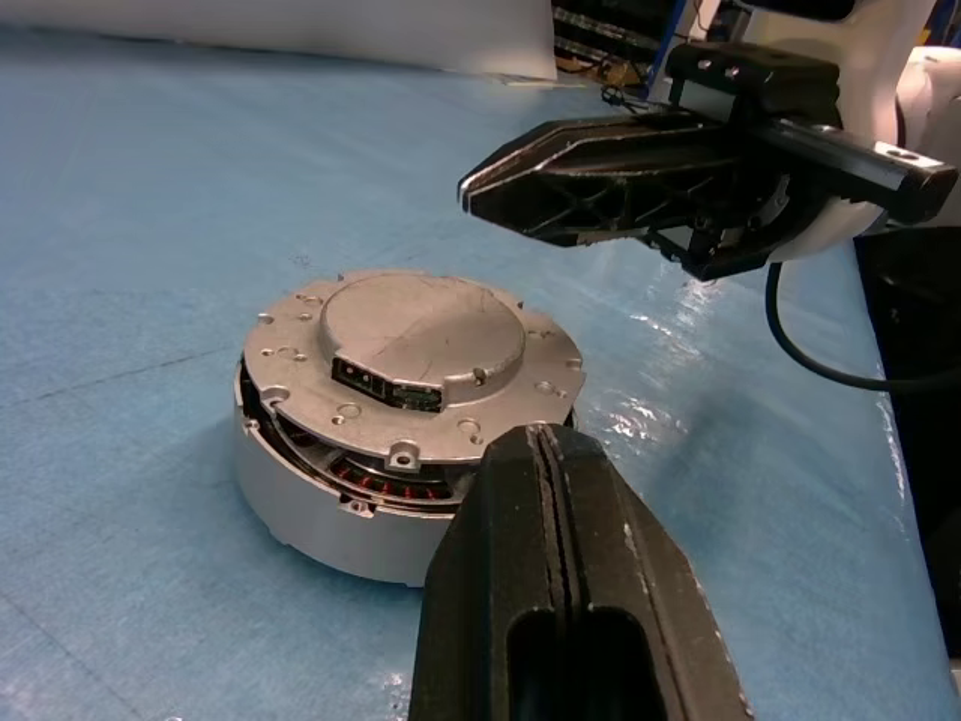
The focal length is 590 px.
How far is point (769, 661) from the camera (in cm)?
16.0
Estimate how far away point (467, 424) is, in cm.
13.1
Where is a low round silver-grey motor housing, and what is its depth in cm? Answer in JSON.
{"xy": [379, 382], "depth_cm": 13.4}
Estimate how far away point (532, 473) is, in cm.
8.0
